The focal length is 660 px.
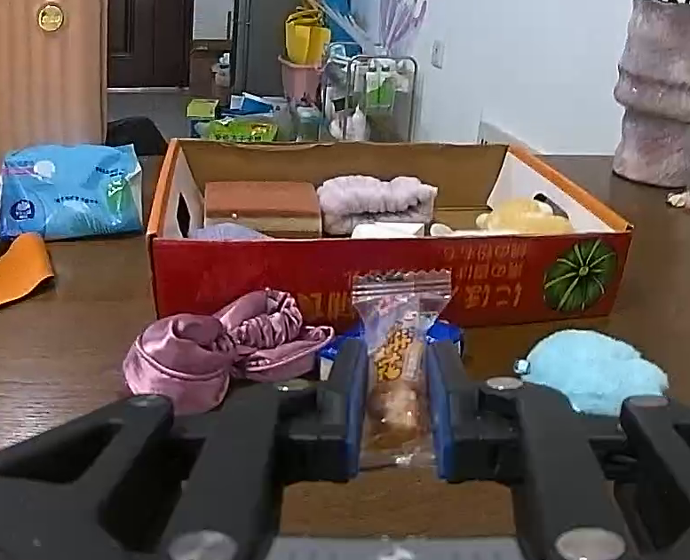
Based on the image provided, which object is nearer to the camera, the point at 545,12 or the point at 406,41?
the point at 545,12

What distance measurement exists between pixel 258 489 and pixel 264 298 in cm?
31.2

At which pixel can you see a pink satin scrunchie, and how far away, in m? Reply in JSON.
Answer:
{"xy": [217, 347], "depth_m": 0.339}

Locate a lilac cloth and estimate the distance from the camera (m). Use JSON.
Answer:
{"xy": [376, 201], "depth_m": 0.559}

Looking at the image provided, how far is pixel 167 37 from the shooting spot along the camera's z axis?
14.729ft

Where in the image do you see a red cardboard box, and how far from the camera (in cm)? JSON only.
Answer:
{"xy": [284, 268], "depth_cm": 39.6}

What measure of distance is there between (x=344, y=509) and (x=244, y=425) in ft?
0.720

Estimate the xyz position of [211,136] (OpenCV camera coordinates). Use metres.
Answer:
(-0.614, -0.644, 2.934)

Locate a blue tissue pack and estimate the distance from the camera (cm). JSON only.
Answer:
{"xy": [70, 192], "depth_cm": 51.5}

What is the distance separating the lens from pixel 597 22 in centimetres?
120.7

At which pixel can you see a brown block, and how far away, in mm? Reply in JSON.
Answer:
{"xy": [261, 205], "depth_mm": 545}

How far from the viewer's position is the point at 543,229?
18.43 inches

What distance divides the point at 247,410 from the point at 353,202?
46.9 centimetres

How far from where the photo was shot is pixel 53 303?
1.429 feet

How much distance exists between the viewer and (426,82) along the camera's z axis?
7.035 ft

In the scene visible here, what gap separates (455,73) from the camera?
6.307ft

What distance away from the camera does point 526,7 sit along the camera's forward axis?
147.5 centimetres

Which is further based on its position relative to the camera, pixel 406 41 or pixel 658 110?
pixel 406 41

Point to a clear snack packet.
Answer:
(399, 356)

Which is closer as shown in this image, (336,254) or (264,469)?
(264,469)

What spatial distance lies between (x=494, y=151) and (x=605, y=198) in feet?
0.595

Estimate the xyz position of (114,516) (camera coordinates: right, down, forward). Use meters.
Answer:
(-0.027, 0.028, 0.072)

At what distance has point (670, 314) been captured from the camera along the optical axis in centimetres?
47.0
